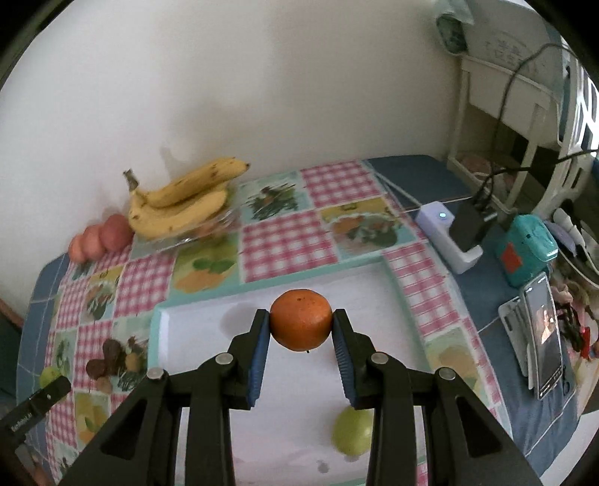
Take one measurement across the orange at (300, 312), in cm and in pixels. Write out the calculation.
True span ≈ 3.3 cm
Opposite edges: (300, 289), (300, 351)
Span in pixels = 351 − 289 = 62 px
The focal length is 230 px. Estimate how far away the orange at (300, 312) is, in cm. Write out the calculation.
Depth = focal length × true span ÷ span in pixels = 230 × 3.3 ÷ 62 = 12.2 cm
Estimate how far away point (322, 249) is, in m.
0.299
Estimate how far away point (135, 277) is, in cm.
31.9
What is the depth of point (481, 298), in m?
0.230
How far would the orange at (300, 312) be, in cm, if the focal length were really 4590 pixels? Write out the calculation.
Depth = focal length × true span ÷ span in pixels = 4590 × 3.3 ÷ 62 = 244.3 cm
